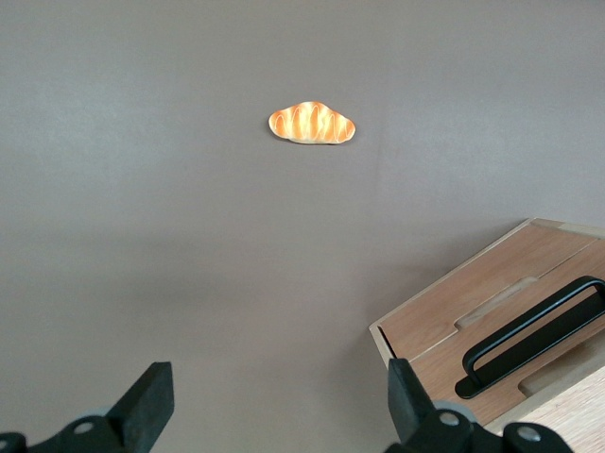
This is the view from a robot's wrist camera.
Query: Is the spot at pixel (x=475, y=367) less than 30 centimetres out from the lens? Yes or no?
Result: No
Query: Taking depth into account, what's the distance between the spot at pixel (x=452, y=256) and the top drawer at (x=435, y=322)?
Result: 15.4 centimetres
Query: Depth to the spot at pixel (x=303, y=237), please.
Result: 62.1 centimetres
Query: Is the spot at pixel (x=370, y=340) more remote from the camera than the spot at pixel (x=458, y=300)? Yes or no?
Result: Yes
